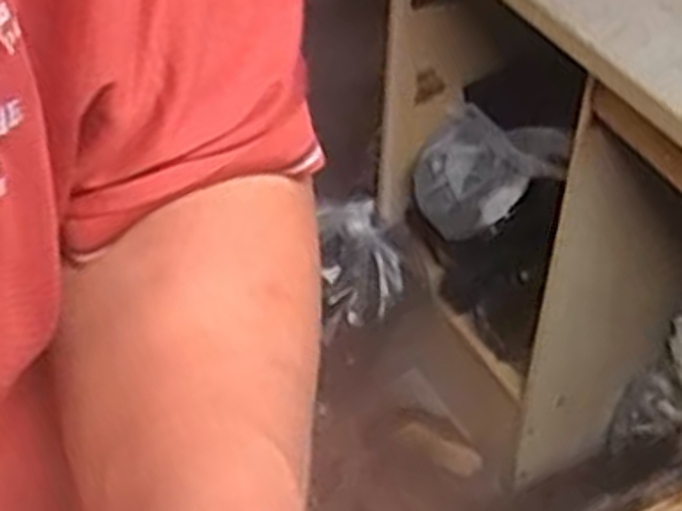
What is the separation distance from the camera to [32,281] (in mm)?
267

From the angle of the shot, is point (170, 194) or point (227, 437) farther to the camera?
point (170, 194)

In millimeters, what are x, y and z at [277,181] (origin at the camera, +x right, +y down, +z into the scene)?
(-19, -22, 353)

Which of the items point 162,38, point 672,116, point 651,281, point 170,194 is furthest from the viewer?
point 651,281

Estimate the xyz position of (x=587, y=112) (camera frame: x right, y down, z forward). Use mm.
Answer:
(248, -144, 1142)

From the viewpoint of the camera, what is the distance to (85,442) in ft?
0.959

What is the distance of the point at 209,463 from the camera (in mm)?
246

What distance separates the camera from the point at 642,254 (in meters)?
1.299

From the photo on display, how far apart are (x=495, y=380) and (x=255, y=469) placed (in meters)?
1.258

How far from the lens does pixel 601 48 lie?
3.384 ft

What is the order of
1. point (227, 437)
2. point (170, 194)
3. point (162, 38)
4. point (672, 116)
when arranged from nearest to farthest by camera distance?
point (227, 437), point (162, 38), point (170, 194), point (672, 116)

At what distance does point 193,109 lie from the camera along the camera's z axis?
0.315 meters

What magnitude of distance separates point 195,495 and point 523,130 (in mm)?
1207

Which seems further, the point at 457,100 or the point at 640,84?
the point at 457,100

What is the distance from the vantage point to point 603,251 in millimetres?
1277

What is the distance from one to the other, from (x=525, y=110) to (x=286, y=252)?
1.094m

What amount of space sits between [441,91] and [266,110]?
116.2cm

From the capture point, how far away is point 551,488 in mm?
1578

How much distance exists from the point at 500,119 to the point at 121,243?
113.5cm

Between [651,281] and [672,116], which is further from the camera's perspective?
[651,281]

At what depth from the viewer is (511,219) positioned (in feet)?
4.751

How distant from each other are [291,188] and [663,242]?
1.015 metres

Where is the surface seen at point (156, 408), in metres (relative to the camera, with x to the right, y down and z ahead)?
(-0.044, 0.037, 0.275)
